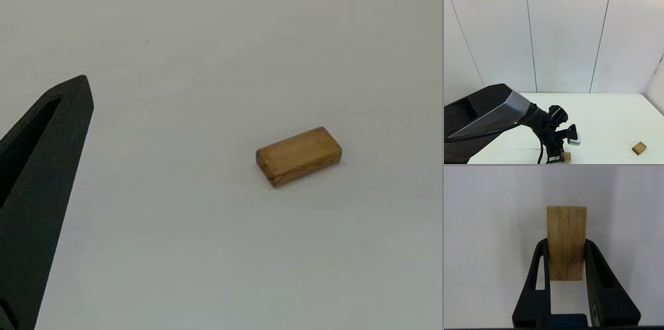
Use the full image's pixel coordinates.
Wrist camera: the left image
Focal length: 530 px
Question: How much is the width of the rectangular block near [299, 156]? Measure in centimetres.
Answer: 3.2 cm

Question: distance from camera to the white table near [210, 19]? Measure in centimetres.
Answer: Around 58.3 cm.

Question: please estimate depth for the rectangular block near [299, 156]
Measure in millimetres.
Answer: Approximately 400 mm.

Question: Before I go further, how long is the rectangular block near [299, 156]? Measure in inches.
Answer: Roughly 2.5 in.

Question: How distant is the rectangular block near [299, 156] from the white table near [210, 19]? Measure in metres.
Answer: Just about 0.241 m.

